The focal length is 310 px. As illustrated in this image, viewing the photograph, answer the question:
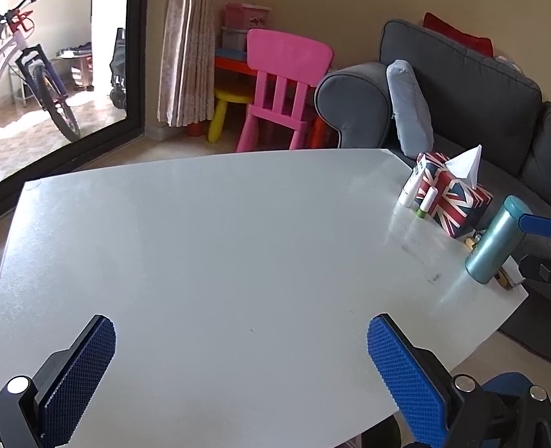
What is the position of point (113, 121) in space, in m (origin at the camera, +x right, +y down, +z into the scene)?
(-0.853, -0.564, 1.399)

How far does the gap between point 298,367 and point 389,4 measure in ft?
5.40

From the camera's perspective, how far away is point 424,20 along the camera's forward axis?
109.6 cm

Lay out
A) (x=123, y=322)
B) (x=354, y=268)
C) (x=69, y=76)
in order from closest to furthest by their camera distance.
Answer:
1. (x=123, y=322)
2. (x=354, y=268)
3. (x=69, y=76)

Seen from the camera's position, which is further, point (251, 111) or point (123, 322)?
point (251, 111)

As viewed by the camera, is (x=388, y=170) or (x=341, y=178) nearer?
(x=341, y=178)

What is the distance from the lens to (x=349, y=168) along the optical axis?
2.200 feet

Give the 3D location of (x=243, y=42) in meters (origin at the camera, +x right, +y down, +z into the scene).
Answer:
(-0.148, -0.965, 1.410)

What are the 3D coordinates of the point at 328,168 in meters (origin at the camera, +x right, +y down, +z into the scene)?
(0.115, -0.119, 0.647)

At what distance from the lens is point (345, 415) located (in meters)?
0.27

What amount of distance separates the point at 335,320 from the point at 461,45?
1.30m

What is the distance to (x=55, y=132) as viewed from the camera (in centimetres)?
141.2

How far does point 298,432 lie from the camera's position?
0.25 m

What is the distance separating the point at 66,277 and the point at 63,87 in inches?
57.47

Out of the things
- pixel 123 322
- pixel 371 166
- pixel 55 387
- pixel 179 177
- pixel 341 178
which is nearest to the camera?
pixel 55 387

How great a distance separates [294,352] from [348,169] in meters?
0.46

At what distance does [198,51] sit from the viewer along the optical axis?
1.21m

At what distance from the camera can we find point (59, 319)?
273mm

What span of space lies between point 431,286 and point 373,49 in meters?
1.38

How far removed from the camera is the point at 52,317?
0.27 m

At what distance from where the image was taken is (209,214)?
45.9 cm

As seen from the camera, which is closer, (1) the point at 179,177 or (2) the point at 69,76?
(1) the point at 179,177

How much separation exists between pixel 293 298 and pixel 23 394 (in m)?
0.34
